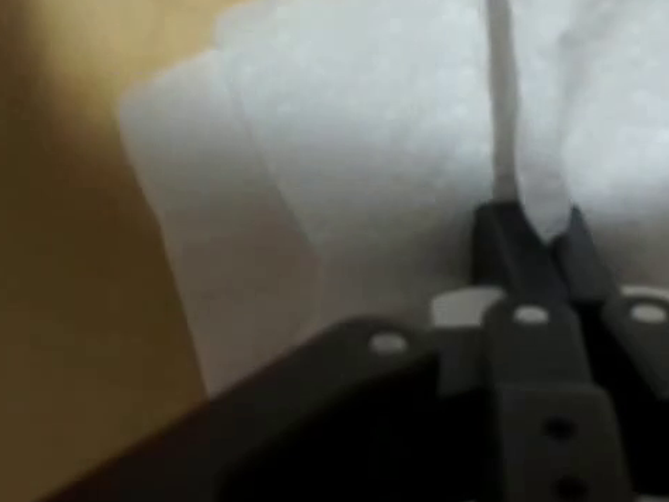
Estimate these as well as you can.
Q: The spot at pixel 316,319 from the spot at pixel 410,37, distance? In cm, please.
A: 5cm
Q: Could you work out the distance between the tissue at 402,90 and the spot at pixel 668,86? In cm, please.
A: 4cm
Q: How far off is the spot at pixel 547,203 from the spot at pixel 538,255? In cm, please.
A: 2cm
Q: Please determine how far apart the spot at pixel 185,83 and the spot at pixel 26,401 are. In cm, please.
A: 6cm
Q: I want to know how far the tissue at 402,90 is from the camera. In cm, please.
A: 16cm
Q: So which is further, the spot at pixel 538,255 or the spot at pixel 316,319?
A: The spot at pixel 316,319
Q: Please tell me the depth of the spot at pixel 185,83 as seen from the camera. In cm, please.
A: 16cm
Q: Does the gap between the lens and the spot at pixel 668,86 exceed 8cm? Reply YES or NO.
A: YES
